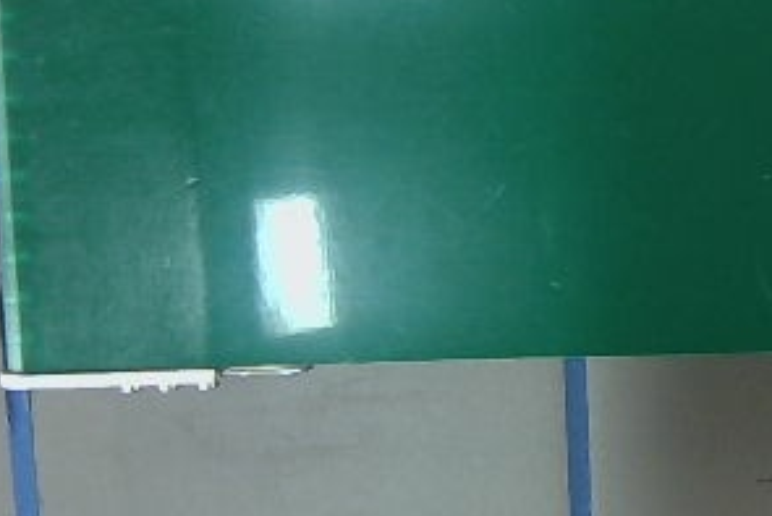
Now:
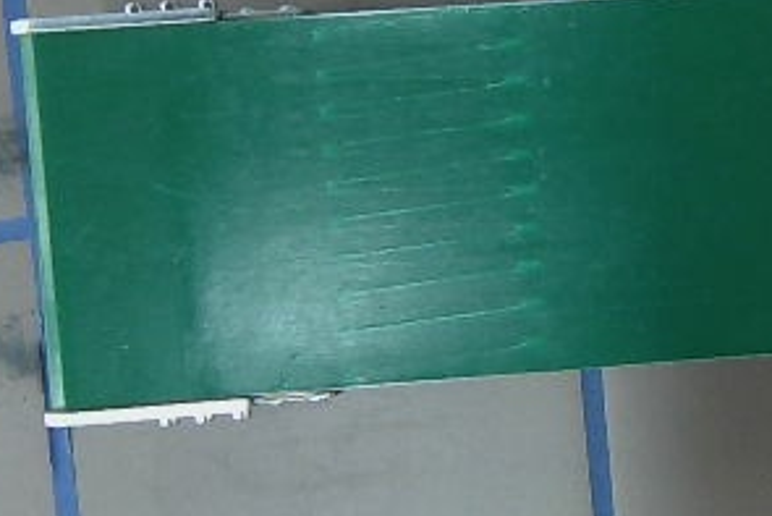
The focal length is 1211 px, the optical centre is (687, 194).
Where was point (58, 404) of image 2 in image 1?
[18, 366]
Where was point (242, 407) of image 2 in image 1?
[208, 378]
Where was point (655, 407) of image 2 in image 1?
[638, 392]
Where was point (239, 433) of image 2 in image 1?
[204, 400]
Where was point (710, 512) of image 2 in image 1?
[690, 502]
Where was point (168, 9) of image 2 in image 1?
out of view
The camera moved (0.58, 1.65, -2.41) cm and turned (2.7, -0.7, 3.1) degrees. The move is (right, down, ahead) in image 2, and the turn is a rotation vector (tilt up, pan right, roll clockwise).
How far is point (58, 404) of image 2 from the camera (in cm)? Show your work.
Same point in image 1: (18, 366)
Lens distortion: small
With the camera's turn undone = (18, 366) rotated by (-2.7, 0.7, -3.1) degrees = (43, 459)
Disparity in y = 459 − 404 = 55 px
Pixels from centre = 459 − 194 = 265 px
Depth = (focal length × move down − pixels from centre × move ahead) / disparity = (1211 × 1.65 − 265 × (-2.41)) / 55 = (1998.15 − (-638.65)) / 55 = 2636.8 / 55 = 47.9 cm
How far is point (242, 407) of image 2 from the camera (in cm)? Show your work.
Same point in image 1: (208, 378)
Lens distortion: small
With the camera's turn undone = (208, 378) rotated by (-2.7, 0.7, -3.1) degrees = (233, 461)
Disparity in y = 461 − 407 = 54 px
Pixels from centre = 461 − 194 = 267 px
Depth = (focal length × move down − pixels from centre × move ahead) / disparity = (1211 × 1.65 − 267 × (-2.41)) / 54 = (1998.15 − (-643.47)) / 54 = 2641.62 / 54 = 48.9 cm
